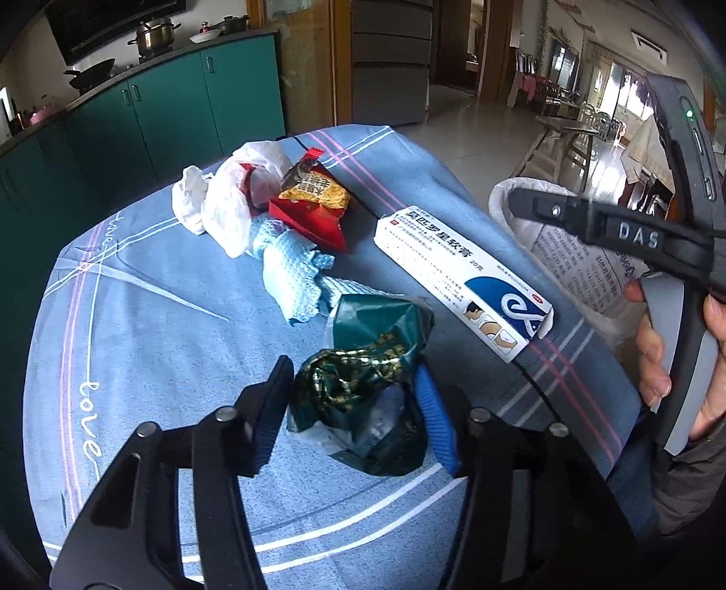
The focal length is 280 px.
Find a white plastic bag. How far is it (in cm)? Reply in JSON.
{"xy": [588, 289], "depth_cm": 33.1}
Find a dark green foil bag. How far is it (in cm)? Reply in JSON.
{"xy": [354, 406], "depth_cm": 9.8}
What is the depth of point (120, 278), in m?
0.202
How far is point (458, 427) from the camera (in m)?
0.070
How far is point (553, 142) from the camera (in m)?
1.046
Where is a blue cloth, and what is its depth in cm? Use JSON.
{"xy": [157, 326], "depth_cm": 17.2}
